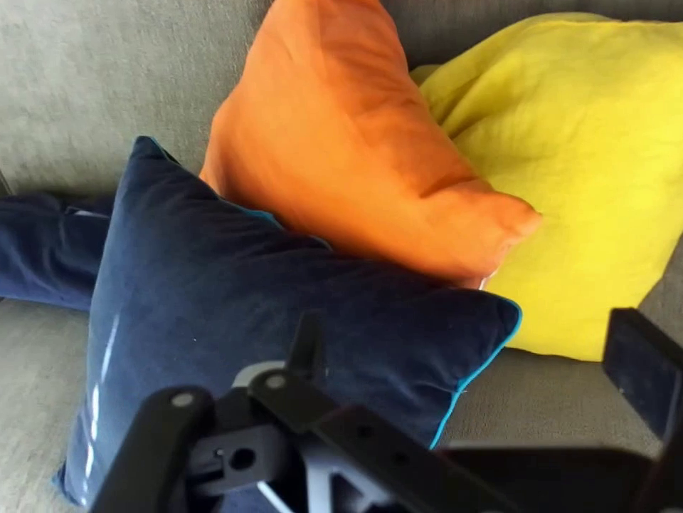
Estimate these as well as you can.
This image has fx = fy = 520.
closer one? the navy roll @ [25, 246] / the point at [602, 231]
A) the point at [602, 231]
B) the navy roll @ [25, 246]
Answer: A
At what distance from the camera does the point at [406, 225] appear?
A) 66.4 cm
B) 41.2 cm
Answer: B
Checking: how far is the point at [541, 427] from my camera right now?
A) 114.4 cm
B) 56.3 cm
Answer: B
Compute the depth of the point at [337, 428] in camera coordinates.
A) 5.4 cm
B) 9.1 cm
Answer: B
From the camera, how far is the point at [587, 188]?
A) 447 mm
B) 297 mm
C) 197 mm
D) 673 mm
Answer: A
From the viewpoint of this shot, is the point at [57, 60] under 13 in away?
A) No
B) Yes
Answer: A
